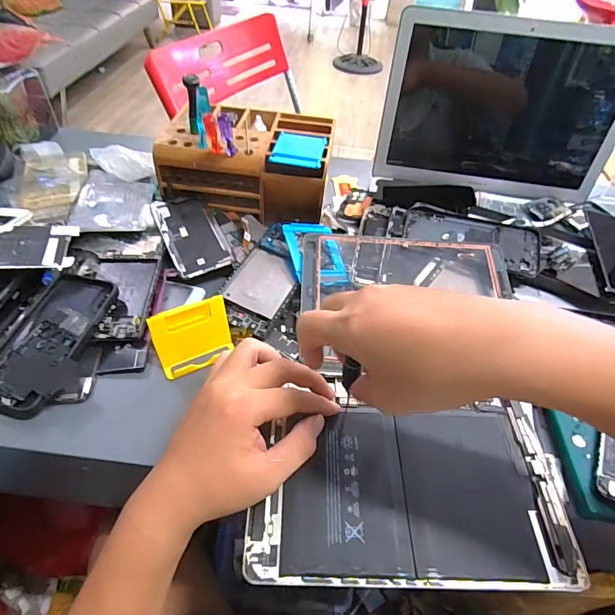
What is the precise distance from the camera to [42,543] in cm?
78.7

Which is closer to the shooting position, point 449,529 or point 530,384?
point 530,384

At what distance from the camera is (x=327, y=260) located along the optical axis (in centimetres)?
49.9

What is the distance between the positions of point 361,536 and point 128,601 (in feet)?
0.530

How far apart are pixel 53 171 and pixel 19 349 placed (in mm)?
334

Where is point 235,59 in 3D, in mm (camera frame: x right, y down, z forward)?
(-172, -591, 987)

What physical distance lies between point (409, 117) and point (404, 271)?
3.197ft

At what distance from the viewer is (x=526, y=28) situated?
0.508 metres

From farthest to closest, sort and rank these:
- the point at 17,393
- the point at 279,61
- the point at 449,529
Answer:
1. the point at 279,61
2. the point at 17,393
3. the point at 449,529

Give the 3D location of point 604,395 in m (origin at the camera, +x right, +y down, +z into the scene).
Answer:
(0.140, 0.041, 0.195)

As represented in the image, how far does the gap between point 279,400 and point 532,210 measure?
0.490 metres

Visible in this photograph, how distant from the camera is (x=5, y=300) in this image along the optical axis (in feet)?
1.348

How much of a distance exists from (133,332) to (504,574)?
0.369 m

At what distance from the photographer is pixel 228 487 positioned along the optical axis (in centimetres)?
28.0

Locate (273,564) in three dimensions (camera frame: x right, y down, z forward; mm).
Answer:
(-24, 178, 286)

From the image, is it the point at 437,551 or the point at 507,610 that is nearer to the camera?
the point at 437,551

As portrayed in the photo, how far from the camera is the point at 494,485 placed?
32.9cm

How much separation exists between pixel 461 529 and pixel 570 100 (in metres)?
2.247

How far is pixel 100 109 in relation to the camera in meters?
2.252

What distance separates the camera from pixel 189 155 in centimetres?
48.8

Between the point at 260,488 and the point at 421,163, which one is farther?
the point at 421,163

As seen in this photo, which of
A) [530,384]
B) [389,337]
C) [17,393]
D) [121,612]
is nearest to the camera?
[530,384]

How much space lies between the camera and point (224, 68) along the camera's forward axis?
0.969 meters
